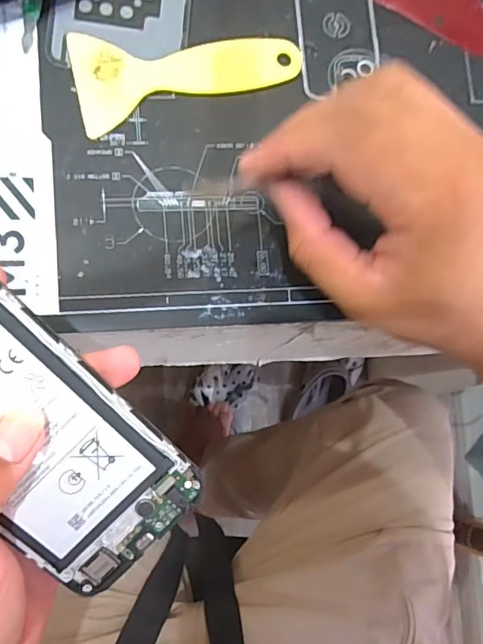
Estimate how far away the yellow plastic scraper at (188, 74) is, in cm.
26.8
